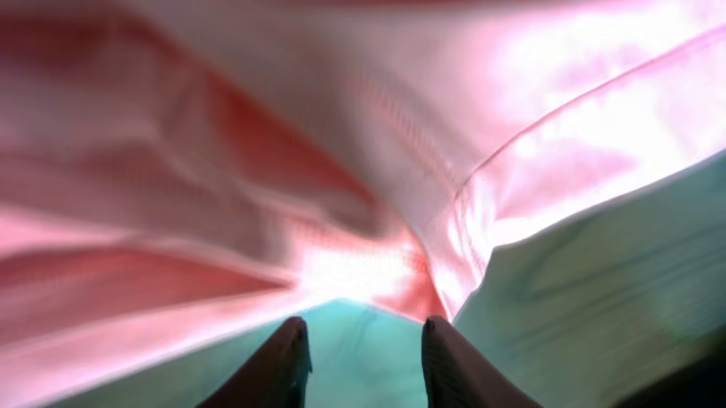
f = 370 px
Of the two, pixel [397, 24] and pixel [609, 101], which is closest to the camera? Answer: pixel [397, 24]
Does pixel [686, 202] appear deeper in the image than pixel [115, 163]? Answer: yes
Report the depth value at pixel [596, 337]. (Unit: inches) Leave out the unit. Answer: 8.9
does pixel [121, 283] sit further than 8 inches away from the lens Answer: no
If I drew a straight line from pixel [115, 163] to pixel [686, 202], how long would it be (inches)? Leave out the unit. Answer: 10.7
